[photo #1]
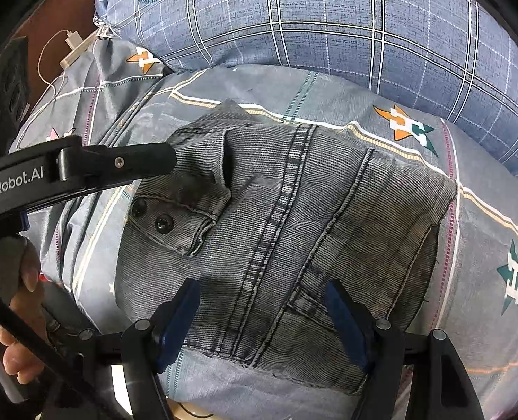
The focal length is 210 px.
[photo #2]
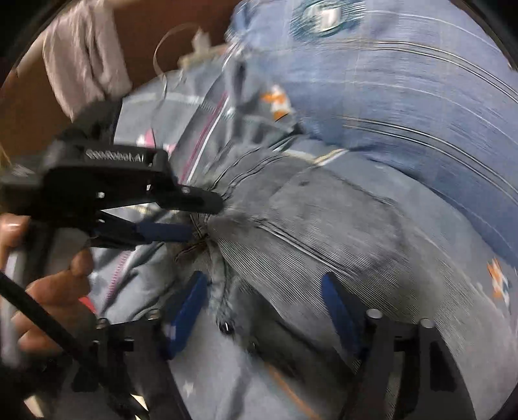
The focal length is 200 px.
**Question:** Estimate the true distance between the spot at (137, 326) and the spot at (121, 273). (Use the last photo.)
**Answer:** 21.4 centimeters

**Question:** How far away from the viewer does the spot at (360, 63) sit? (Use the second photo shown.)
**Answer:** 22.9 centimeters

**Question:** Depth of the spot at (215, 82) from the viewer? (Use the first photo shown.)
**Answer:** 31.9 centimeters

